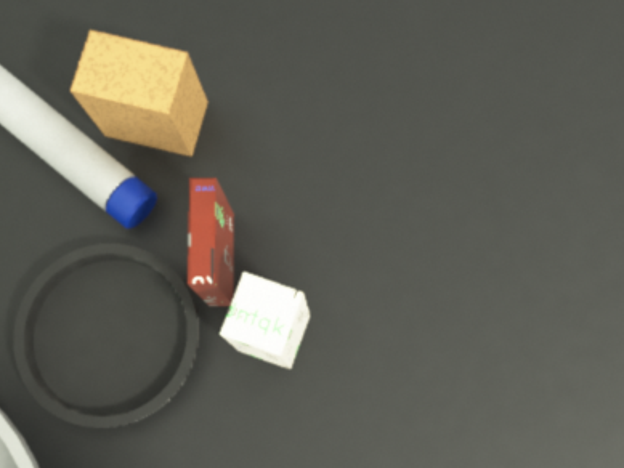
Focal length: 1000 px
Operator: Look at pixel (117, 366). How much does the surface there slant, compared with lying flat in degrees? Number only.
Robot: 0
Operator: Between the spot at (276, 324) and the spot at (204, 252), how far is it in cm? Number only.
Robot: 3
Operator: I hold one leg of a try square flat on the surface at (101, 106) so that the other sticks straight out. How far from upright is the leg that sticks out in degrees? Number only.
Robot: 90
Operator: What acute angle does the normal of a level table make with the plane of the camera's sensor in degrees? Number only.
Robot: 78
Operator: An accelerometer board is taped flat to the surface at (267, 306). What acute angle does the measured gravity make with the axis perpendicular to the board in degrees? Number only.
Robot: 0
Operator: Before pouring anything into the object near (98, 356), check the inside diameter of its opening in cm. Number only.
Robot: 6
